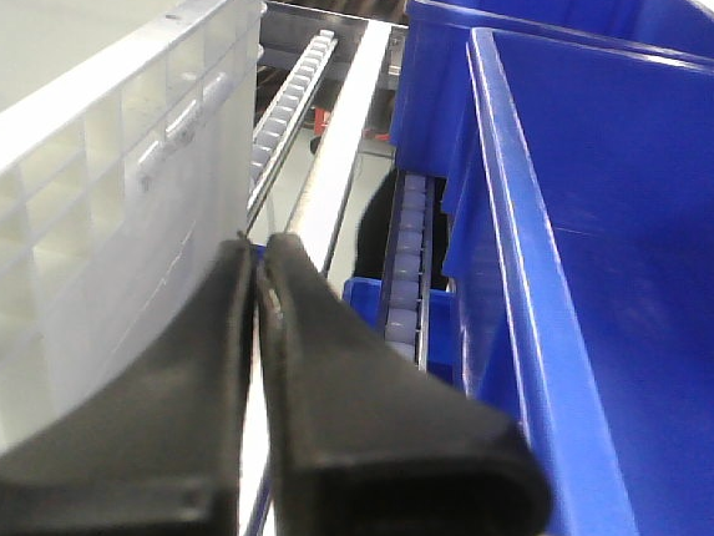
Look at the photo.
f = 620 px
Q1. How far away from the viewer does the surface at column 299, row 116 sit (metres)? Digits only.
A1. 0.686

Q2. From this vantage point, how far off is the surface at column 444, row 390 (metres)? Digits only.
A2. 0.069

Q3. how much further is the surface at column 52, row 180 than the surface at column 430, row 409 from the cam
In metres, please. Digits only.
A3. 0.098

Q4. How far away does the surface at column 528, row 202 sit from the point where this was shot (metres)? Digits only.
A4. 0.259

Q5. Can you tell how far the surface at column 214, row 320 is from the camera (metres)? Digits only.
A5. 0.089

